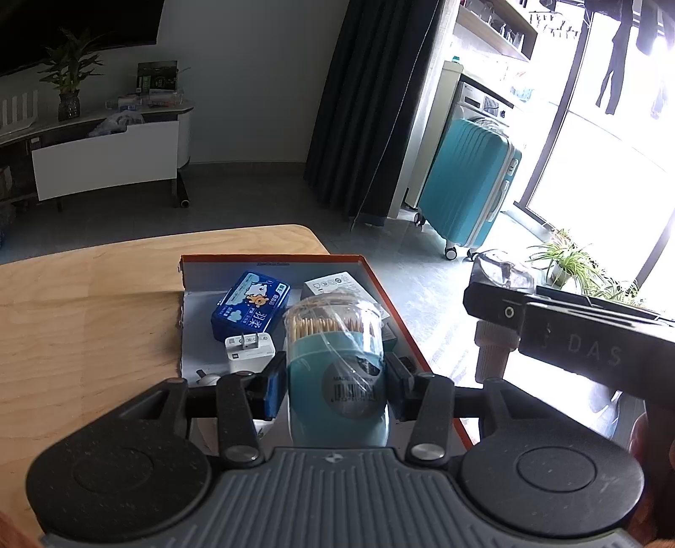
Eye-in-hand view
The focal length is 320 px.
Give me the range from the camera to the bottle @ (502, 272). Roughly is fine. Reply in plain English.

Seen from the camera, the bottle @ (502, 272) lies at a depth of 6 inches.

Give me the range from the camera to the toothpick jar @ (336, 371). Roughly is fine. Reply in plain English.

Seen from the camera, the toothpick jar @ (336, 371) lies at a depth of 5 inches.

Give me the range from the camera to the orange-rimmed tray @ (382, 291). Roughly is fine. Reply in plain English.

Seen from the camera, the orange-rimmed tray @ (382, 291) lies at a depth of 14 inches.

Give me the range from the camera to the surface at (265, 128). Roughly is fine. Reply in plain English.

Seen from the camera, the surface at (265, 128) lies at a depth of 58 inches.

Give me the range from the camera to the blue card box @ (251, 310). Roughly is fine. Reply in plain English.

Seen from the camera, the blue card box @ (251, 310) lies at a depth of 12 inches.

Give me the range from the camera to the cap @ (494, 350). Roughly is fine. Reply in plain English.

Seen from the camera, the cap @ (494, 350) lies at a depth of 6 inches.

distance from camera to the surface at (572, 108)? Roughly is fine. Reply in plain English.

By my estimate, the surface at (572, 108) is 63 inches from the camera.

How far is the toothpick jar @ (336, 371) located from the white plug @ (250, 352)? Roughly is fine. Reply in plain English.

The Euclidean distance from the toothpick jar @ (336, 371) to the white plug @ (250, 352) measures 6 inches.

